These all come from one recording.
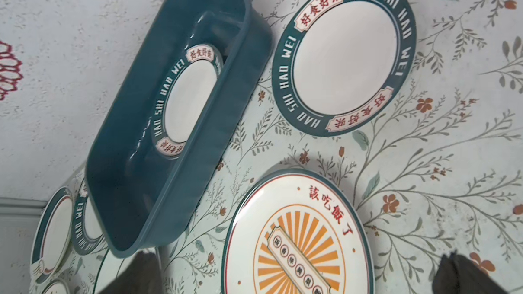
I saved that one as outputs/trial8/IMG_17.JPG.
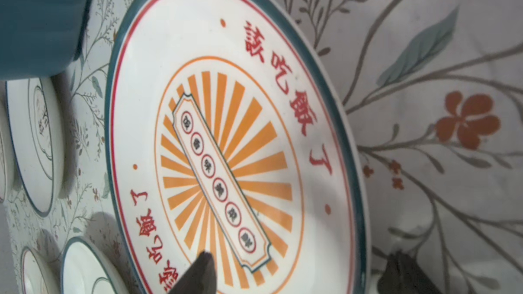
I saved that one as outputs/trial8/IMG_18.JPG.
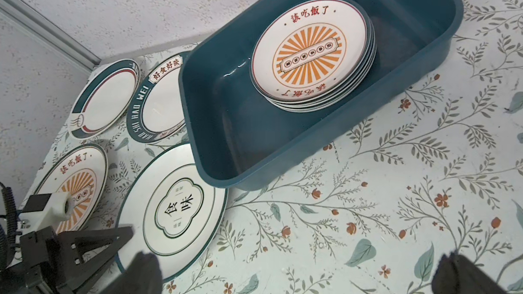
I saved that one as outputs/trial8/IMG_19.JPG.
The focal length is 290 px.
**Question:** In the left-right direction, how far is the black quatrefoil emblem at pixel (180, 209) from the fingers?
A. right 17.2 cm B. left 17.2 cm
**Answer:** B. left 17.2 cm

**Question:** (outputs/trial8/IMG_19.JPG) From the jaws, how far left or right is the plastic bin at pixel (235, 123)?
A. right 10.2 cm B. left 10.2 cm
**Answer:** B. left 10.2 cm

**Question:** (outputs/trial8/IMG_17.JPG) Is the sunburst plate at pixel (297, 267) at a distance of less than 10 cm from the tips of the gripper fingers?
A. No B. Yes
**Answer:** A. No

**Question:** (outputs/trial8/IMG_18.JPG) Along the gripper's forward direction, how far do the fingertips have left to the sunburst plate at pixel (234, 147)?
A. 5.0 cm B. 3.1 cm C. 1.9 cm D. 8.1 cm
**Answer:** A. 5.0 cm

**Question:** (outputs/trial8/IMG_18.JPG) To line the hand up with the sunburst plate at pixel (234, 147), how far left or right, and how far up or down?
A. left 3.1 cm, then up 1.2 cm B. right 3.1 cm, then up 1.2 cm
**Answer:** A. left 3.1 cm, then up 1.2 cm

